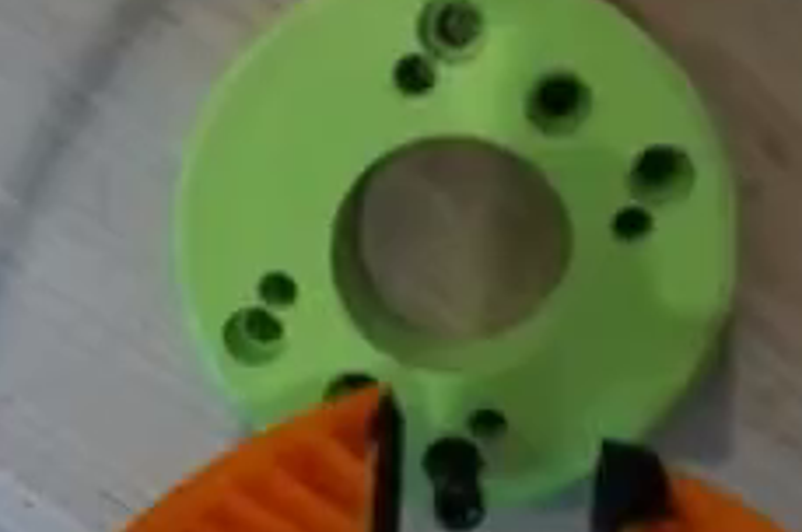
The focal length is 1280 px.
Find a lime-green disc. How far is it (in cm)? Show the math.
Position in the image: (436, 47)
Edge pixels: (199, 121), (723, 319)
Apparent size = √((723 - 199)² + (319 - 121)²) = 560 px
Actual size ≈ 9.0 cm
Distance = focal length × actual size / apparent size = 1280 × 9.0 / 560 = 20.6 cm
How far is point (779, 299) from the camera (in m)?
0.217
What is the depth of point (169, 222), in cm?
21.7
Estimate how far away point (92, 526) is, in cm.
23.6
